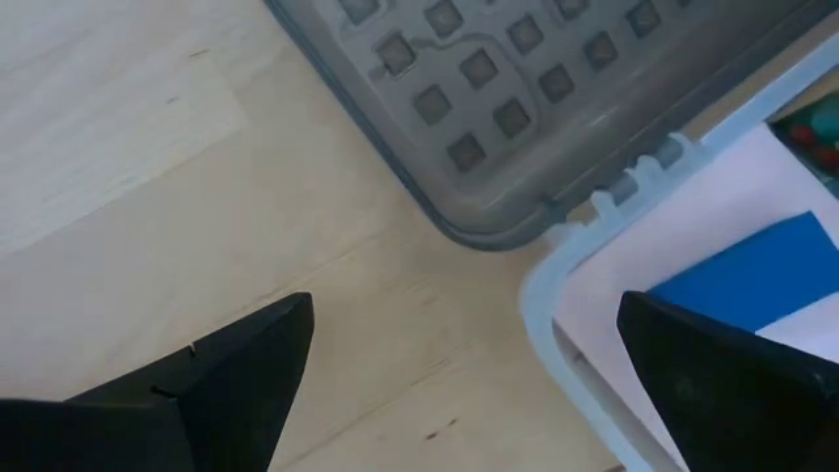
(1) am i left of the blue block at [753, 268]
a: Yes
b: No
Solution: a
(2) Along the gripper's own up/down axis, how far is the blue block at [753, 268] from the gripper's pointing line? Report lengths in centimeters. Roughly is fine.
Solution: 1 centimeter up
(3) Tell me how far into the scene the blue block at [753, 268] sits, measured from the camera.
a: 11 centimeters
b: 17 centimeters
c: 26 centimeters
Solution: a
